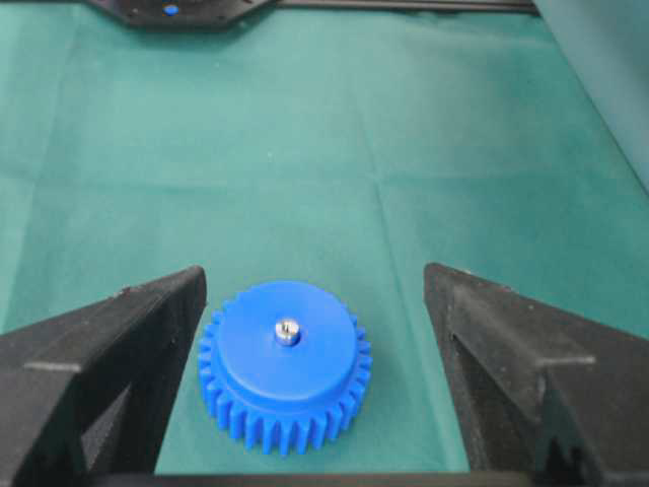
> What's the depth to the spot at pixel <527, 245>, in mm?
429
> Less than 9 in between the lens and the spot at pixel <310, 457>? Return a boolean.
false
